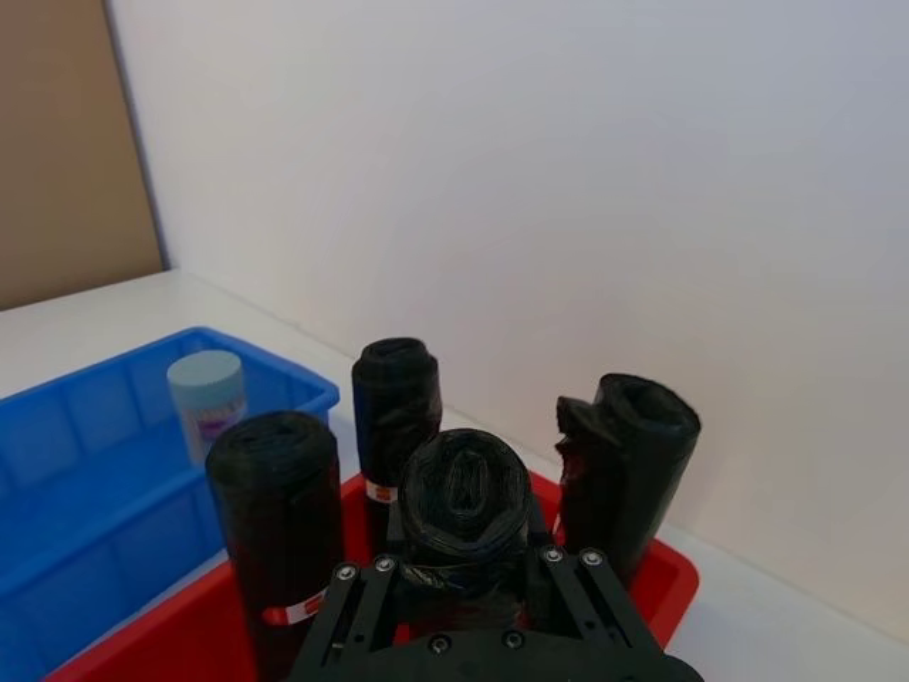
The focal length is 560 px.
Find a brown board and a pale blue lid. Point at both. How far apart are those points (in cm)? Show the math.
Brown board: at (77, 228), depth ~ 70.9 cm
Pale blue lid: at (206, 377), depth ~ 38.5 cm
Difference across the image ~ 35.4 cm
Depth difference = 70.9 - 38.5 = 32.4 cm
Total distance = sqrt(difference across the image**2 + depth difference**2) = sqrt(35.4**2 + 32.4**2) = 48.0 cm
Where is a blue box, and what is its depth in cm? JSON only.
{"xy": [71, 468], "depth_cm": 41.5}
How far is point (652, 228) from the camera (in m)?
0.323
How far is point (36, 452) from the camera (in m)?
0.393
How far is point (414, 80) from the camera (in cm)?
40.0
